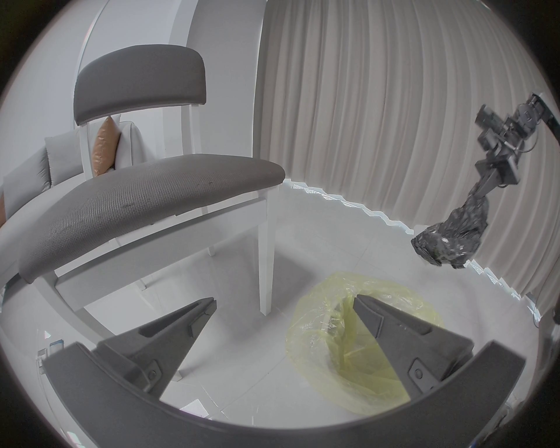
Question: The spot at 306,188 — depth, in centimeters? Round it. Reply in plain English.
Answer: From the viewpoint of this photo, the spot at 306,188 is 161 centimeters away.

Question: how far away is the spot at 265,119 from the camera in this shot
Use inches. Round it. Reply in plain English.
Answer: Looking through the camera, the spot at 265,119 is about 64 inches away.

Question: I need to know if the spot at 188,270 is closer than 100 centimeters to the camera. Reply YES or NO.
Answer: YES

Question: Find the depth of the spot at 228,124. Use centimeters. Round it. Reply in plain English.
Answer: From the viewpoint of this photo, the spot at 228,124 is 155 centimeters away.

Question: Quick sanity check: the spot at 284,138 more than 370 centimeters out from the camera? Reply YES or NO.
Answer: NO

